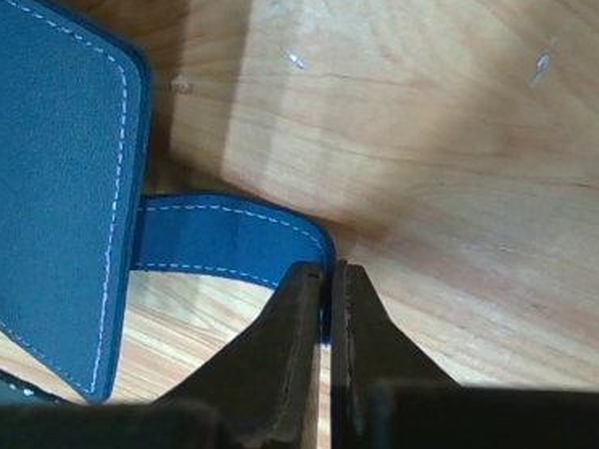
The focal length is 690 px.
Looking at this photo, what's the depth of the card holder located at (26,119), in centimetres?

It's 14.1 centimetres away.

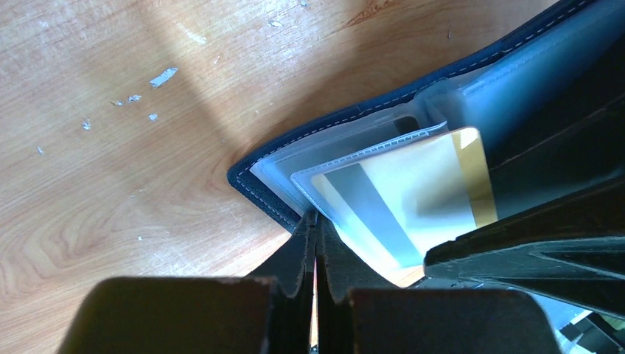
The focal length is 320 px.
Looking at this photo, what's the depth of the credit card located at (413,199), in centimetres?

It's 11.4 centimetres away.

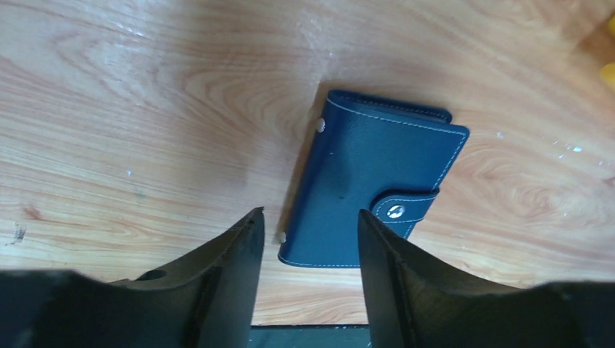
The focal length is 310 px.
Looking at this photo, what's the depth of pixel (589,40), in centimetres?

It's 16.7 centimetres away.

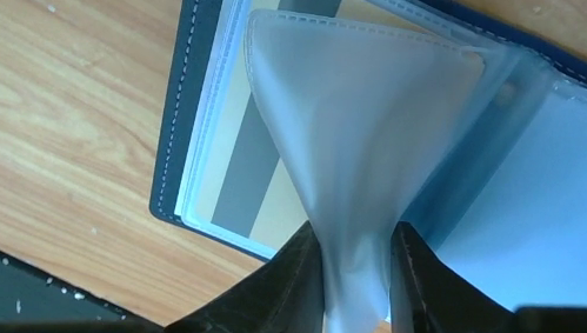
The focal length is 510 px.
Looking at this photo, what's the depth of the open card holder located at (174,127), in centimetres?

It's 15.6 centimetres away.

